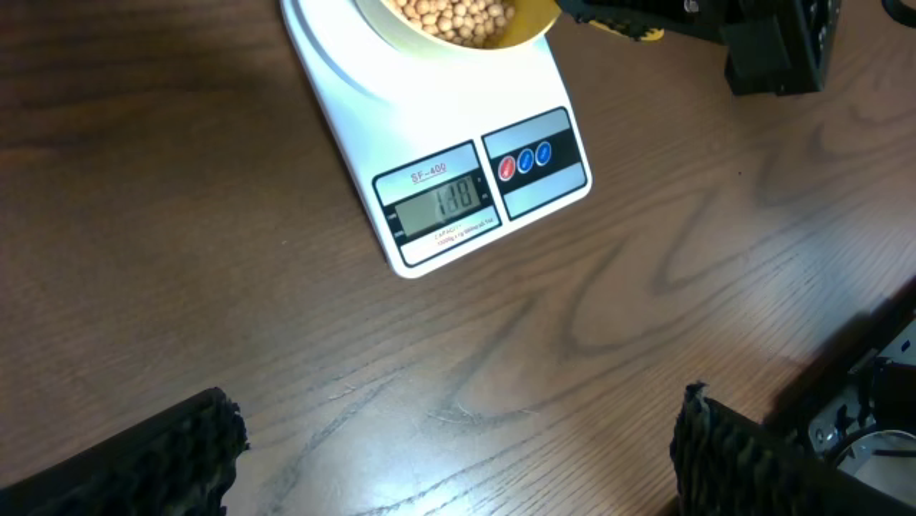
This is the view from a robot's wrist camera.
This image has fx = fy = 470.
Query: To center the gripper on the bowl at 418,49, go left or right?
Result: left
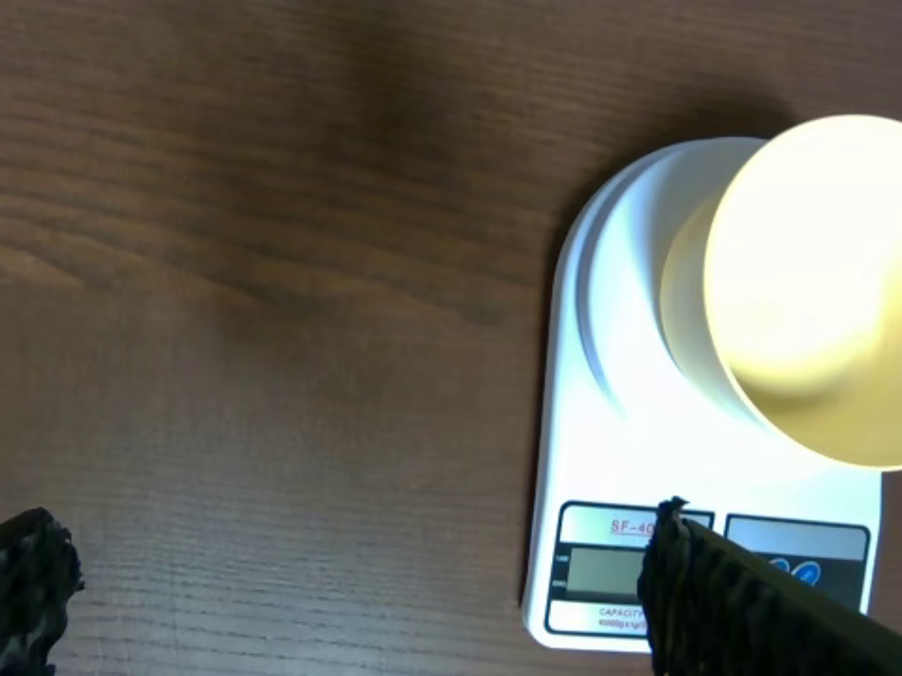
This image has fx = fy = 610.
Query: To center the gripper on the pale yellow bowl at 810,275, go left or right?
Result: right
